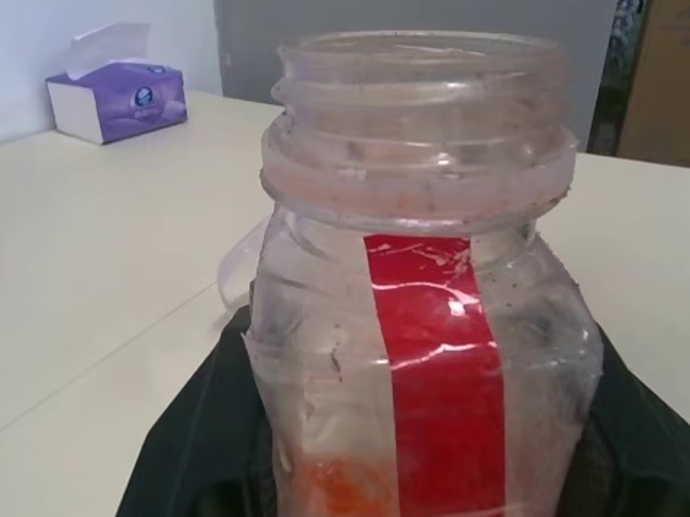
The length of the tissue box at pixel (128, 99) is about 142 millimetres.
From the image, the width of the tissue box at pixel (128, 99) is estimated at 78 millimetres.
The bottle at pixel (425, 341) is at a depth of 60 millimetres.
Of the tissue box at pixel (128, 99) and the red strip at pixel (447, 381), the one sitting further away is the tissue box.
